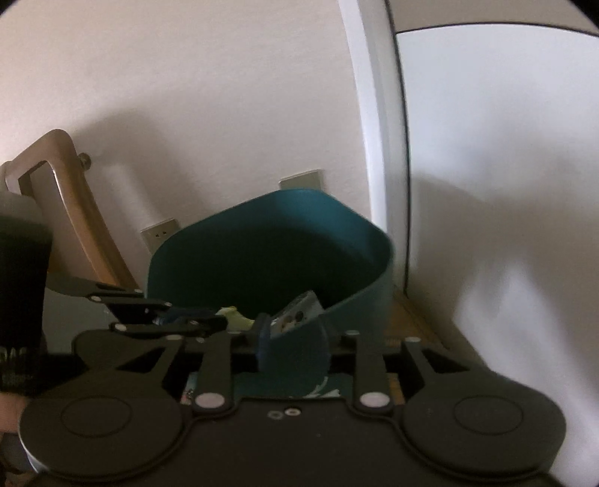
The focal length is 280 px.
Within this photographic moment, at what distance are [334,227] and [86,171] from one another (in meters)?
0.47

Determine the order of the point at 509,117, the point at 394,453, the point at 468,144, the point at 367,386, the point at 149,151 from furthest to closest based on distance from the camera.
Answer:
the point at 149,151 → the point at 468,144 → the point at 509,117 → the point at 367,386 → the point at 394,453

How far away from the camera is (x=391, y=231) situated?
1.905ft

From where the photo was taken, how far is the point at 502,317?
0.35 m

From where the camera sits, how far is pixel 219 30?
35.9 cm

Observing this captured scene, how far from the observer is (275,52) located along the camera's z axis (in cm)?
39.8

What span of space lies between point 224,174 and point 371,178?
11.07 inches

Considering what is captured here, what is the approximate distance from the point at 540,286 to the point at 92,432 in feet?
1.36

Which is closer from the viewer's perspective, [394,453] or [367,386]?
[394,453]

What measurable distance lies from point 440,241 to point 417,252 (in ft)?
0.31

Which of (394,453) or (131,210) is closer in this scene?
(394,453)

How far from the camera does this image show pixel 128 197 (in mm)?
477

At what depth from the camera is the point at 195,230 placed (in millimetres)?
360

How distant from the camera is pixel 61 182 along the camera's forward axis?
336 mm

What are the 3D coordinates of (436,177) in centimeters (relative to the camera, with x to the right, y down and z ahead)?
(23.4, -13.5, 42.6)

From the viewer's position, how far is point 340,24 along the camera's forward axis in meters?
0.38

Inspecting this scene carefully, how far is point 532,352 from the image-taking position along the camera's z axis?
0.29m

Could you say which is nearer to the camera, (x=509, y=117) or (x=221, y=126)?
(x=509, y=117)

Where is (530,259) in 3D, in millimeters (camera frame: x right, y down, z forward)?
(296, 1, 274)

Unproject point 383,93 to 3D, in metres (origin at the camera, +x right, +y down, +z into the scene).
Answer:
(0.149, -0.280, 0.416)

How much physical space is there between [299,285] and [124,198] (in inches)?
14.48

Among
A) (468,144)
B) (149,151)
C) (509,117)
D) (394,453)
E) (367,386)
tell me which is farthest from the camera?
(149,151)

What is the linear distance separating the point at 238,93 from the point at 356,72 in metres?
0.21
